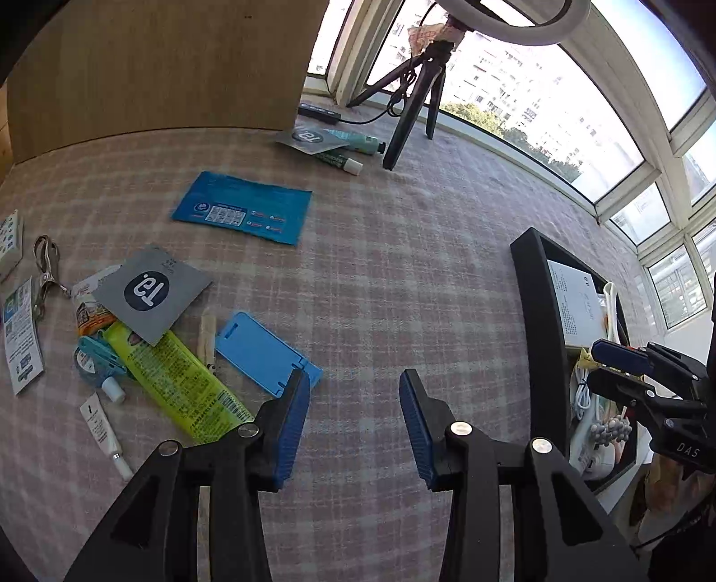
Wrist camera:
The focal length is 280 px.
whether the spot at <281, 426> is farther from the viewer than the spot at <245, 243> no
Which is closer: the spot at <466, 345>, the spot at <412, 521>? the spot at <412, 521>
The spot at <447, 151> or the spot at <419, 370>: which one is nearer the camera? the spot at <419, 370>
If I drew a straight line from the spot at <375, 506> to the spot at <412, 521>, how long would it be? 3.7 centimetres
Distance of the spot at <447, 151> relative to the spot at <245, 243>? 36.2 centimetres
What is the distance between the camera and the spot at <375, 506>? 16.0 centimetres
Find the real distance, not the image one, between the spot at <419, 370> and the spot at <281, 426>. 16.3 centimetres
